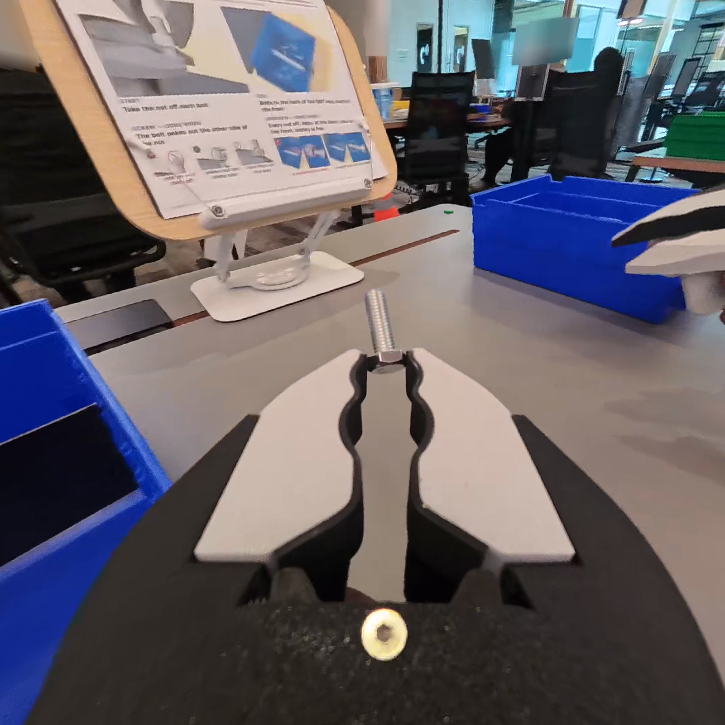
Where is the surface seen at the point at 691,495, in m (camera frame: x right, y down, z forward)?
(0.222, 0.090, 0.223)

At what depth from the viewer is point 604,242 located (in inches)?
15.56

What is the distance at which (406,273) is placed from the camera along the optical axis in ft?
1.869

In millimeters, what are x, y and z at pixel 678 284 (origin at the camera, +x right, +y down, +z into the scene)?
(329, -80, 358)

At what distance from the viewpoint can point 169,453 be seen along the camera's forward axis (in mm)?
302

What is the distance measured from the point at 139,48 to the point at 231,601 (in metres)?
0.492

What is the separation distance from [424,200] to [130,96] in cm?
318.1

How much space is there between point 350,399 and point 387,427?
0.686 feet

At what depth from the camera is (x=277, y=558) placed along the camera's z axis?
0.203 ft

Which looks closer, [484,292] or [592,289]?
[592,289]

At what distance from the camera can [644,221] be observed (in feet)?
0.839

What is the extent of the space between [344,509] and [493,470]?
0.033 meters

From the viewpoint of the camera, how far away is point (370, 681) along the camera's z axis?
1.68 inches

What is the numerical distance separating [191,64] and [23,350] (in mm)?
313

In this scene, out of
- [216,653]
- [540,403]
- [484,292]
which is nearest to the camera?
[216,653]

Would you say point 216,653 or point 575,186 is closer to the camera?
point 216,653

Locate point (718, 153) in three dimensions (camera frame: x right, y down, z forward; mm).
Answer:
(1279, -741, 1246)

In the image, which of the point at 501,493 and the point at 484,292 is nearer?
the point at 501,493

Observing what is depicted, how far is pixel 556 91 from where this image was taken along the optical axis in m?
2.010

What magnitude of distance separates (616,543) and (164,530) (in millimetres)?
81

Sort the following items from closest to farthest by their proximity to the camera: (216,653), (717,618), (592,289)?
(216,653) → (717,618) → (592,289)

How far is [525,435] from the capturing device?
0.276 ft

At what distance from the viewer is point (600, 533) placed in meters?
0.061
